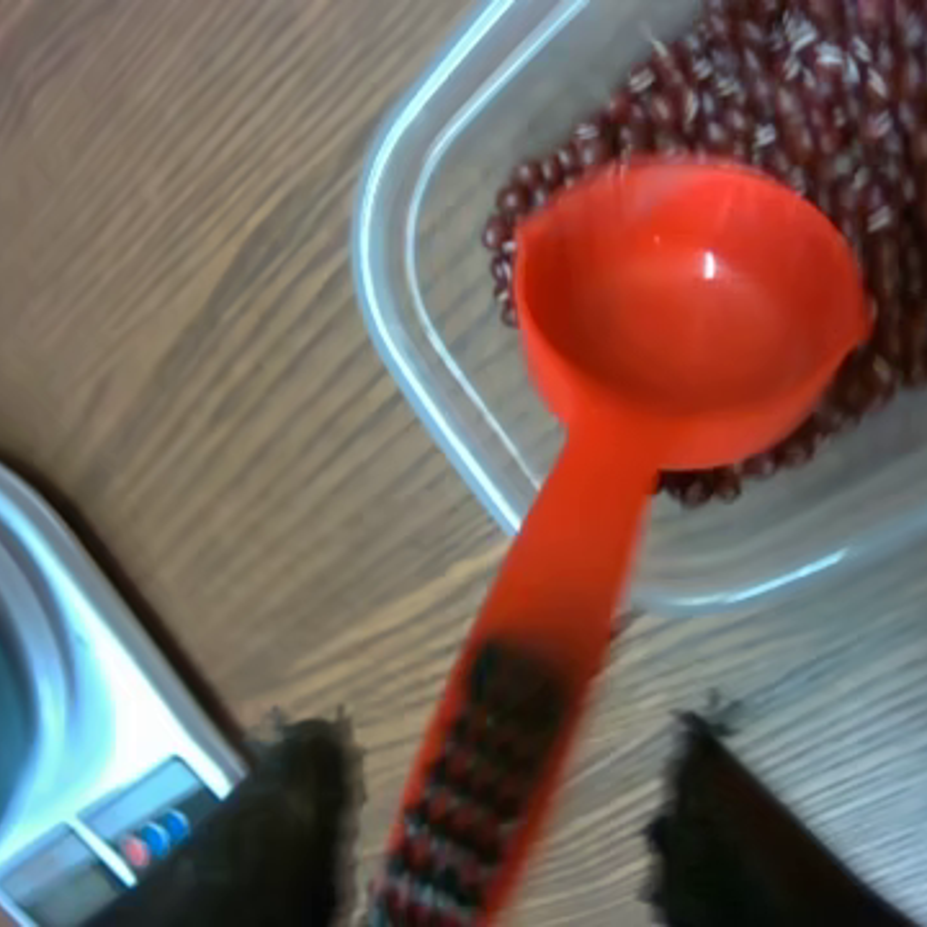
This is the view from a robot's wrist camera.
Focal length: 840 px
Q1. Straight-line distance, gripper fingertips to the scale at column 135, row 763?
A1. ~256 mm.

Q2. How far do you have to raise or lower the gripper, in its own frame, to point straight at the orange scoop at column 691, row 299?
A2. Up 31 mm.

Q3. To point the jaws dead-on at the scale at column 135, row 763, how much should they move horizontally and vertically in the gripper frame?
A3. Left 139 mm; down 151 mm.

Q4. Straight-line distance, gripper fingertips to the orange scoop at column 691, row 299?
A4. ~103 mm.

